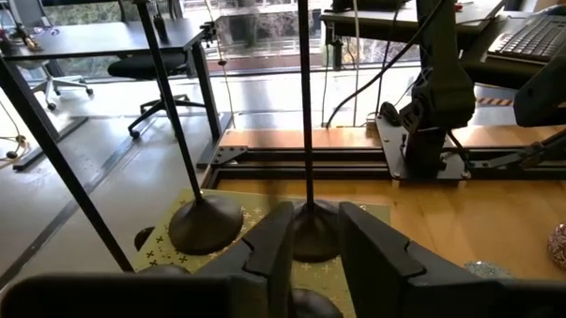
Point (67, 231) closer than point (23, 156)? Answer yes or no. Yes.
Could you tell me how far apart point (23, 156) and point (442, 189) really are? 276 cm.
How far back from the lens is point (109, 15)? 292 cm.
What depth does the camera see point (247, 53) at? 304 cm.
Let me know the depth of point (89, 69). 314 cm.
